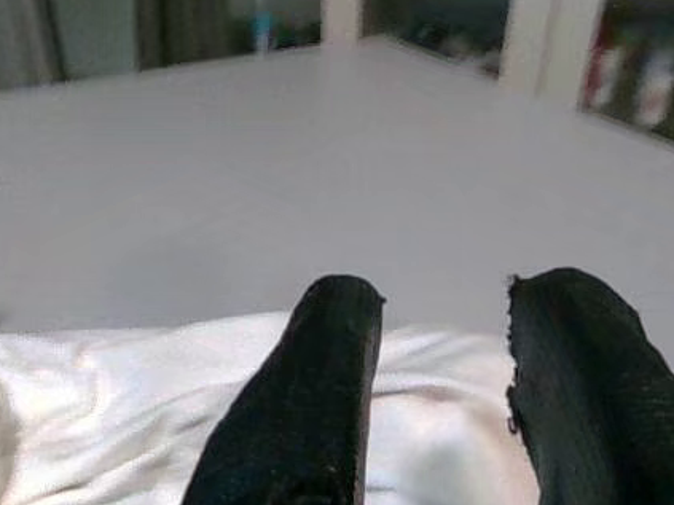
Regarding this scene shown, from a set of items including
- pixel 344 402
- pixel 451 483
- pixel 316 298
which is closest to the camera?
pixel 344 402

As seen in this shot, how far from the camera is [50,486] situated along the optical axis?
28.4 cm

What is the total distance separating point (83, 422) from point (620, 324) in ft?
0.96

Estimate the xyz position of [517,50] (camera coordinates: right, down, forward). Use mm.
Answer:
(296, -333, 1024)

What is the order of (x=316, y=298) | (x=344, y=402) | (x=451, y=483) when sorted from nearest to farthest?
1. (x=344, y=402)
2. (x=316, y=298)
3. (x=451, y=483)

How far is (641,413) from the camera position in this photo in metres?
0.06

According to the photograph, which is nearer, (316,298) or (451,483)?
(316,298)

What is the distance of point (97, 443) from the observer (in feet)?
1.00

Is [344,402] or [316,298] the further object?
[316,298]

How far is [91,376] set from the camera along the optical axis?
1.122ft

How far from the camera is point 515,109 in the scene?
2.581ft

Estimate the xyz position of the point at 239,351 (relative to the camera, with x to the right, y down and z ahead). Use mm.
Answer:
(-52, 53, 357)

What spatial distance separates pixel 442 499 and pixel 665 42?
95.0 cm

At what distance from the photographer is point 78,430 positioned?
1.025ft

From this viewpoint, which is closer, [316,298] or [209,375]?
[316,298]

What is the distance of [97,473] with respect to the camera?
0.959 ft

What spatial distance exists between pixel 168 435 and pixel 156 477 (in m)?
0.02

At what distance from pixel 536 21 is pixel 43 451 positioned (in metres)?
0.94

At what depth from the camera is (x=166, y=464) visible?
11.64 inches

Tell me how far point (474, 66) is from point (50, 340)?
0.89 meters

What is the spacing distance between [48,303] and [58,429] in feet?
0.34

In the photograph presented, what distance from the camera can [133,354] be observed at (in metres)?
0.36

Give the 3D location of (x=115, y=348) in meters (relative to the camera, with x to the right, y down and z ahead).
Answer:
(-0.118, 0.051, 0.360)
